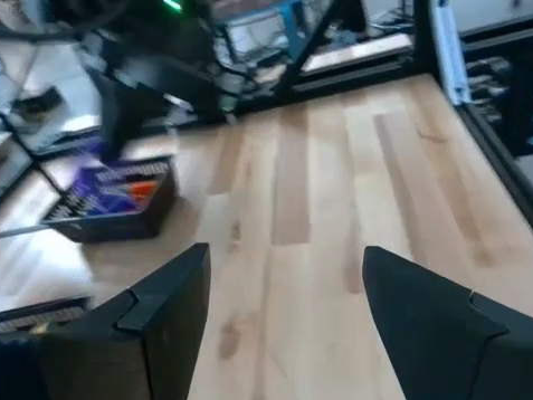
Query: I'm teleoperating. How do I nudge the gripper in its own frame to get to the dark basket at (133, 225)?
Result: Left 149 millimetres, down 109 millimetres, forward 285 millimetres.
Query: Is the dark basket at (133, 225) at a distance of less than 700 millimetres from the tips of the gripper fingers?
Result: Yep.
